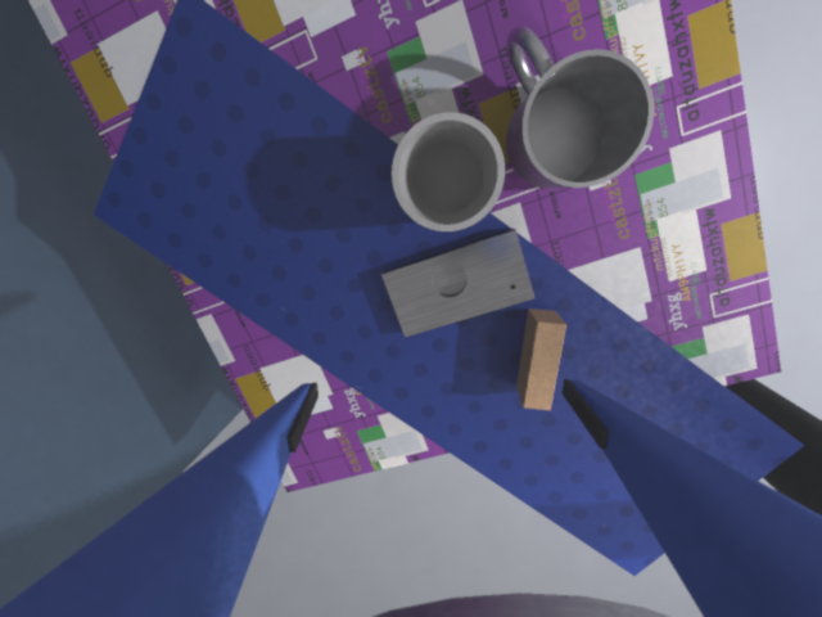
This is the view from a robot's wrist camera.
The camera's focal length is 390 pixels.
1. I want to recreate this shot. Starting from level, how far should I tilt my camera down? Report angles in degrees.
72°
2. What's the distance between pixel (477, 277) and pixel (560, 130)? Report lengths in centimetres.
13 cm
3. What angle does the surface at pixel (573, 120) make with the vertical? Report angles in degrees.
90°
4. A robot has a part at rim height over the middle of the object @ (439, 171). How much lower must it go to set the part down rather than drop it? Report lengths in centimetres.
7 cm
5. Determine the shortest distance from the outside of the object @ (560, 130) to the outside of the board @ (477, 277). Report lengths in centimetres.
4 cm
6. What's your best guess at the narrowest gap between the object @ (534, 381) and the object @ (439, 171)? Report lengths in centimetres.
10 cm
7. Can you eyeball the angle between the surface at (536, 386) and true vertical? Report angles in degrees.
90°
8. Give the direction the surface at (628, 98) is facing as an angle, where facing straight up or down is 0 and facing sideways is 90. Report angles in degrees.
90°
